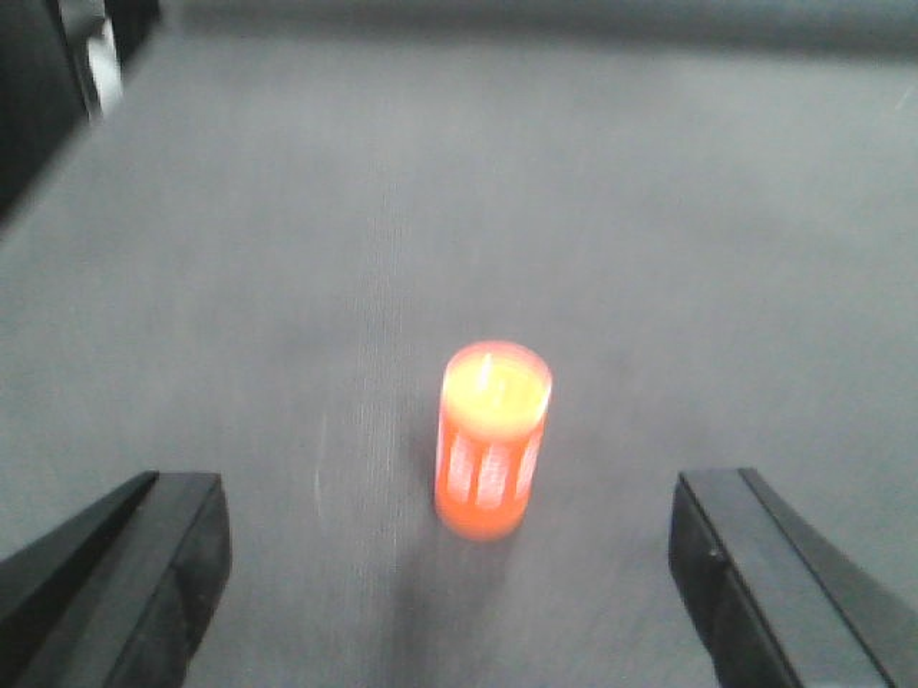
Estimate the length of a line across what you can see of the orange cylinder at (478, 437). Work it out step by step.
Physical size ≈ 4.2 cm
Edge pixels: (438, 431), (540, 448)
Apparent size = sqrt((540 - 438)^2 + (448 - 431)^2) = 103 px
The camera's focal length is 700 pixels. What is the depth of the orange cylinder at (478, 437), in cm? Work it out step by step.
Distance from the camera = focal length * physical size / apparent size = 700 * 4.2 / 103 = 28.5 cm
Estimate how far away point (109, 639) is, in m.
0.082
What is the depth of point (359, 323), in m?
0.424
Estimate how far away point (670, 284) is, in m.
0.473
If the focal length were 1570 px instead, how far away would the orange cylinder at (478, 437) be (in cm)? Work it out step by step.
Distance from the camera = focal length * physical size / apparent size = 1570 * 4.2 / 103 = 64.0 cm
